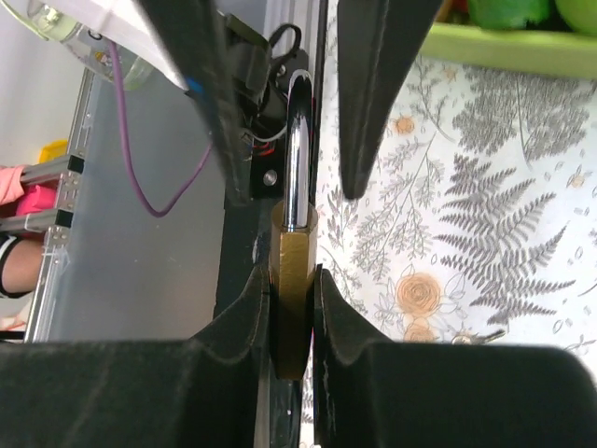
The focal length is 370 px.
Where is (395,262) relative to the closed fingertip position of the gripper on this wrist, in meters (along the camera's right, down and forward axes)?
(0.095, 0.014, 0.205)

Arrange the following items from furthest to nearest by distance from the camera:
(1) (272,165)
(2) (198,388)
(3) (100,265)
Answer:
1. (3) (100,265)
2. (1) (272,165)
3. (2) (198,388)

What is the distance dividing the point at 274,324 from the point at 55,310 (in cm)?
69.0

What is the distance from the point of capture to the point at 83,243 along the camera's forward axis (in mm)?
644

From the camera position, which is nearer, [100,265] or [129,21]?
[129,21]

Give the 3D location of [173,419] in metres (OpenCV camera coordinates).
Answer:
(-0.012, 0.018, 0.034)

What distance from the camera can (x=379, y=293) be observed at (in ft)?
1.169

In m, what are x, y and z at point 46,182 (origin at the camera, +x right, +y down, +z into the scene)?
(-0.520, -0.094, 0.746)

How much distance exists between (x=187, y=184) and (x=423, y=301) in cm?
36.6

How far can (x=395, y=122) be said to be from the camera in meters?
0.389

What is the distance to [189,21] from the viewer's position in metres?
0.084

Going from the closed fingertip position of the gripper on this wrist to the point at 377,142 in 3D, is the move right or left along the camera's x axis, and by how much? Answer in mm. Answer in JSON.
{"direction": "right", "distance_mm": 26}

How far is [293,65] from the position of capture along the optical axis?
18.66 inches

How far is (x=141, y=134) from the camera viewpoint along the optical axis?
2.055 ft

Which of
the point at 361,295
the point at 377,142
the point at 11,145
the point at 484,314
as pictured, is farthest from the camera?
the point at 11,145

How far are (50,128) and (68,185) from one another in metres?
0.502

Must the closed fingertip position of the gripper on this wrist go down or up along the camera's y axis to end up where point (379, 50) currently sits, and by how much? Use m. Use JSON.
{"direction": "up", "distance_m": 0.065}

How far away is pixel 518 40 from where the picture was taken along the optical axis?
0.870 ft

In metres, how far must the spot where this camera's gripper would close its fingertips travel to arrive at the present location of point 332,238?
0.249

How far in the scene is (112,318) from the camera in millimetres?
556

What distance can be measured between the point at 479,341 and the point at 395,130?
0.722 feet

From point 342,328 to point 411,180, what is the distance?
307 millimetres

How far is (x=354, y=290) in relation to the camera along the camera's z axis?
14.55 inches

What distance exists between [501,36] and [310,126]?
245 mm

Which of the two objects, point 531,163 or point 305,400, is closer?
point 531,163

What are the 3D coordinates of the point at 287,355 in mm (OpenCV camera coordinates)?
(-4, 40, 116)

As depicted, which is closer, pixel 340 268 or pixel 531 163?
pixel 531 163
